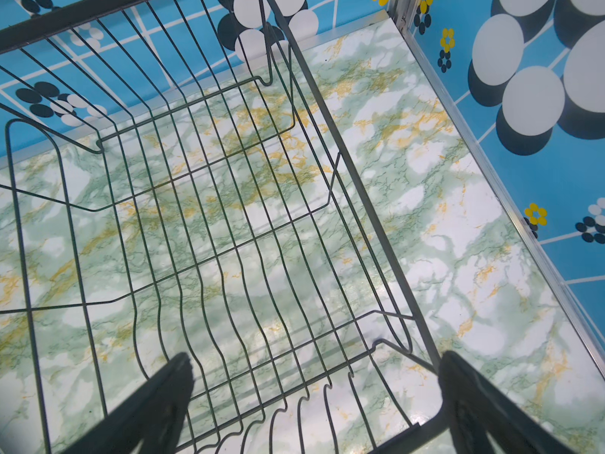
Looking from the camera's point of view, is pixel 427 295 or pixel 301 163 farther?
pixel 301 163

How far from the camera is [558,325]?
12.00 inches

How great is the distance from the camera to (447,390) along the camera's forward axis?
0.09 m

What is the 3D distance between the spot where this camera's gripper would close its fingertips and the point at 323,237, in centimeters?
24.9

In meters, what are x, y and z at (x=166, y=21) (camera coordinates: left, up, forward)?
(0.189, 0.266, 0.351)

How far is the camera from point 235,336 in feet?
1.04

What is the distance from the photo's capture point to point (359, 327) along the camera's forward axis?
12.08 inches

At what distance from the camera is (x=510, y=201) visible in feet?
1.15

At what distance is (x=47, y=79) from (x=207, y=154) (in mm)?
241

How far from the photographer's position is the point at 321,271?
0.33 meters

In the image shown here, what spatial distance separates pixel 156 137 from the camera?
38.9cm

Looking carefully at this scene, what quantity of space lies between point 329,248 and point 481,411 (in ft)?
0.89

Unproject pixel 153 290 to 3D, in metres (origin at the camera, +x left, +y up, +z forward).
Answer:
(0.194, -0.077, 0.336)

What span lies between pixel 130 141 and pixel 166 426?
41.4 centimetres

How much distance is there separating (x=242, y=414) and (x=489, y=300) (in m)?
0.33

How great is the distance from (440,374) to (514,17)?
40.7cm

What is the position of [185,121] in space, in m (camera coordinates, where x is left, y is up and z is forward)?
(0.181, 0.152, 0.393)

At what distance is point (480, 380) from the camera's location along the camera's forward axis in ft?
0.25

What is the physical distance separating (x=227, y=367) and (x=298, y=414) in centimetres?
9.7

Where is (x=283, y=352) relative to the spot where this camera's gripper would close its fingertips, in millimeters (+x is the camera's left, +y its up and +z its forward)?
(25, -93, 214)

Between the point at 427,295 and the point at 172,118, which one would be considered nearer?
the point at 427,295

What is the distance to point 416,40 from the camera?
0.45 m

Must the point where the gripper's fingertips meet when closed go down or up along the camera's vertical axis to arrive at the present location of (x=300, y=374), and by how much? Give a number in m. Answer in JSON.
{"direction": "down", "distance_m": 0.114}

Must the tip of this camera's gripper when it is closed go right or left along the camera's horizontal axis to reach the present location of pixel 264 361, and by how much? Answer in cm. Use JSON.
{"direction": "left", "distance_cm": 4.9}

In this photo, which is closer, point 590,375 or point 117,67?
point 590,375
